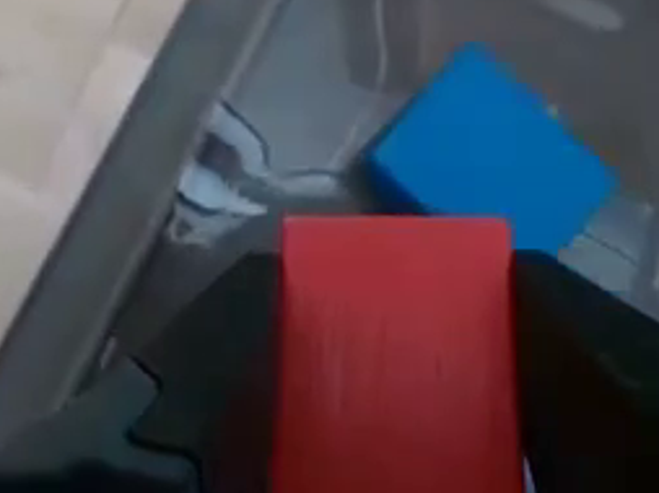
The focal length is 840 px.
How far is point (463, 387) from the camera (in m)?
0.093
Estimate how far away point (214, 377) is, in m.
0.070
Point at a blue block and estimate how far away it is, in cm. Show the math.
Location: (491, 156)
Opposite edges: (408, 105), (562, 245)
Apparent span = sqrt((562 - 408)^2 + (245 - 105)^2) = 208 px
Physical span ≈ 3.7 cm
Depth = focal length * physical span / apparent span = 840 * 3.7 / 208 = 14.9 cm
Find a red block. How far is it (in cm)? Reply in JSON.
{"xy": [395, 367], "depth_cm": 9.4}
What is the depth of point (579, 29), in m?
0.184
